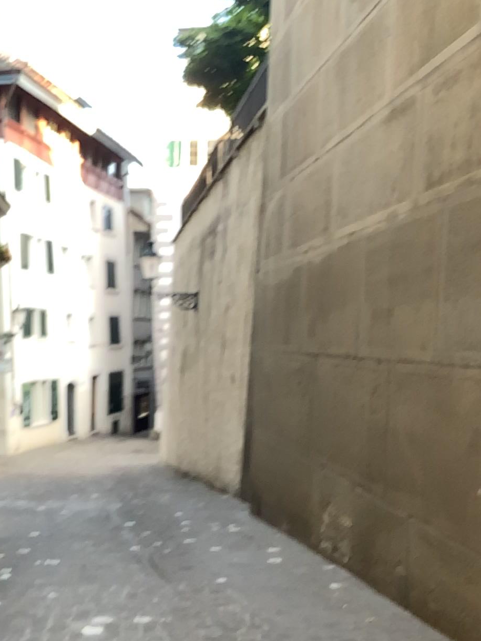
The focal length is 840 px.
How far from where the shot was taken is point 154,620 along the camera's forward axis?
453 cm

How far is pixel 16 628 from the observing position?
427 centimetres

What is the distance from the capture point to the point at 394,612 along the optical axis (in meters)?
4.82

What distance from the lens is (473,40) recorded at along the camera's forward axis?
4.47 m

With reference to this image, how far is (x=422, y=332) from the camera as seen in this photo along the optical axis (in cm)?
495

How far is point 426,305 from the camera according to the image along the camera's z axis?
490 cm

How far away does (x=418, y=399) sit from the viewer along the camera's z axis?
4975 millimetres

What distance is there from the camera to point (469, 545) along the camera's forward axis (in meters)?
4.23
